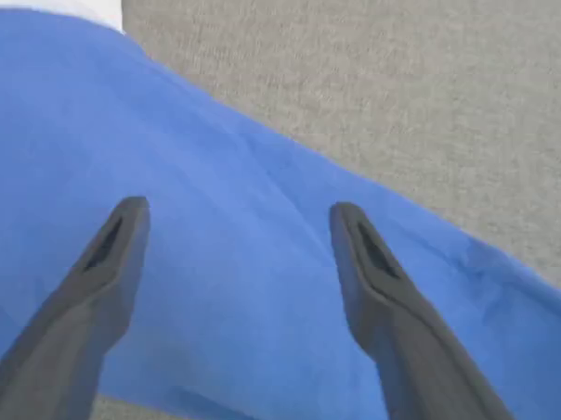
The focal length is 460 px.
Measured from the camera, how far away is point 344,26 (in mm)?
190

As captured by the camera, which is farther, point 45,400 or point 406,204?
point 406,204

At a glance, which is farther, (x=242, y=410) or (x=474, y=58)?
(x=474, y=58)

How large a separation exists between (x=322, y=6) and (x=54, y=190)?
13.2cm

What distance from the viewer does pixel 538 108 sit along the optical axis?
0.205 metres

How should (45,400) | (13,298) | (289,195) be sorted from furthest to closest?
(289,195)
(13,298)
(45,400)

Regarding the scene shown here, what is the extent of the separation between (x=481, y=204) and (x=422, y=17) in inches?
3.36

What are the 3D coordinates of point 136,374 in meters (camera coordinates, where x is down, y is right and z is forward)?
(0.048, -0.042, 0.136)

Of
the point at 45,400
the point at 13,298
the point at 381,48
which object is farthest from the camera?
the point at 381,48

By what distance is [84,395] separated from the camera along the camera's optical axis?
7.0 cm

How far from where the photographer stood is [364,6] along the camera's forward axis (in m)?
0.197

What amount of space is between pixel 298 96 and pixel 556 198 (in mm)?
111

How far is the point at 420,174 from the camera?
179mm

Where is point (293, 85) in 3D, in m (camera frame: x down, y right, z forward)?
(-0.048, 0.005, 0.175)

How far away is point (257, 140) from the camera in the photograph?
0.157 meters

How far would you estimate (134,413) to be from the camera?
5.39 inches

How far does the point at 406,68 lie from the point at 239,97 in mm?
73

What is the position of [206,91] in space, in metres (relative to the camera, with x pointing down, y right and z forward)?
(-0.044, -0.027, 0.164)

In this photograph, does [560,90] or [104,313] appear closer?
[104,313]

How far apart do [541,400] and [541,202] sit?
72 millimetres

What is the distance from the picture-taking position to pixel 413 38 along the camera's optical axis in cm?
19.7

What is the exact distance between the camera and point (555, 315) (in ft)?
0.601

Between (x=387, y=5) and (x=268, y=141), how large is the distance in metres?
0.094
